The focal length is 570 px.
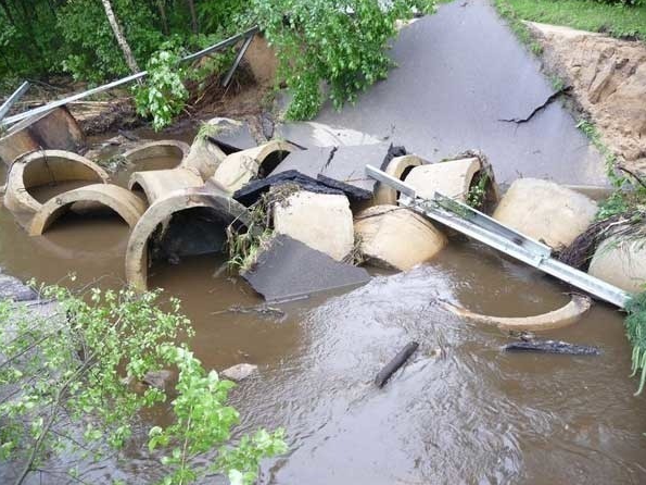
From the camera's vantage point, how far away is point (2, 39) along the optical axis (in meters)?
13.1

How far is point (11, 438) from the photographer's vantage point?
2.88 metres

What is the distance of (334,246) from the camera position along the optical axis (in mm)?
6008

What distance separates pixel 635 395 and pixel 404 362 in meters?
1.69

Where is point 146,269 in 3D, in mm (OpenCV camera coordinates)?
(-1877, 282, 5990)

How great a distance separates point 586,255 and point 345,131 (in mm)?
4540

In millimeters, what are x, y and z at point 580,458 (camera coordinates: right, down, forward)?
(1667, 1397, 3664)

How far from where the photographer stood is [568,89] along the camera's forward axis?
7847 mm

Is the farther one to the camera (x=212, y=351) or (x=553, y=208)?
(x=553, y=208)

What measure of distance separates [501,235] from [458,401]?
2277mm

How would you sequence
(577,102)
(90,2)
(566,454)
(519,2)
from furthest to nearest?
1. (90,2)
2. (519,2)
3. (577,102)
4. (566,454)

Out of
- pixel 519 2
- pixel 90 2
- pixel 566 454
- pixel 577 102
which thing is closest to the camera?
pixel 566 454

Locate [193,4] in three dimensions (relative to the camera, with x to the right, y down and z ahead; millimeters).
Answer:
(-2783, -5109, 12169)

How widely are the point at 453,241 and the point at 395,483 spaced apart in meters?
3.54

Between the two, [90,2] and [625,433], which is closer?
[625,433]

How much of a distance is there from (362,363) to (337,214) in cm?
198

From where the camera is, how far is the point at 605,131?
24.4 feet

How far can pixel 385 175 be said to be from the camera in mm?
6528

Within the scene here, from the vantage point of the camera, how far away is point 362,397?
4.26 m

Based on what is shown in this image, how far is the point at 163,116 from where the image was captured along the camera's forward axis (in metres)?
9.20

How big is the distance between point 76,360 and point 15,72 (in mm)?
13165

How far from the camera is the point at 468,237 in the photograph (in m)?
6.58

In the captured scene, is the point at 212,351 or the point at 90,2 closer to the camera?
the point at 212,351
